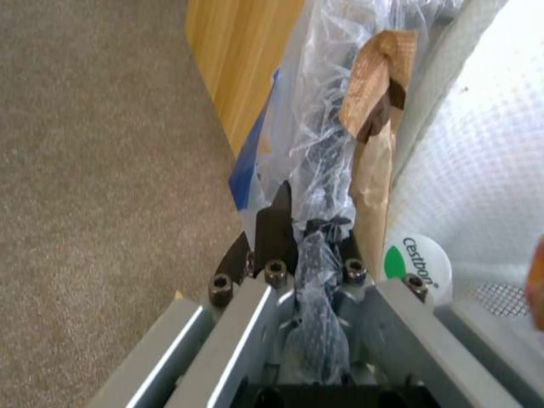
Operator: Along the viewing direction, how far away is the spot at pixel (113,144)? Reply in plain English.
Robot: Maybe 469 millimeters.
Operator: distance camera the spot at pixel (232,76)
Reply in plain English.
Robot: 537 millimeters, roughly.
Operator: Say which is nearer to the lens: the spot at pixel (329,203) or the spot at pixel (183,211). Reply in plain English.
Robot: The spot at pixel (329,203) is in front.
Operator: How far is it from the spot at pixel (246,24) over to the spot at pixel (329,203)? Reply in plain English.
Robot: My estimate is 435 millimeters.
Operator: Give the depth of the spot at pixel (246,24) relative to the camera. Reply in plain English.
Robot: That's 475 millimeters.
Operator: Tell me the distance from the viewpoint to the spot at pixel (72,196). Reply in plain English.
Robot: Depth: 405 millimeters.
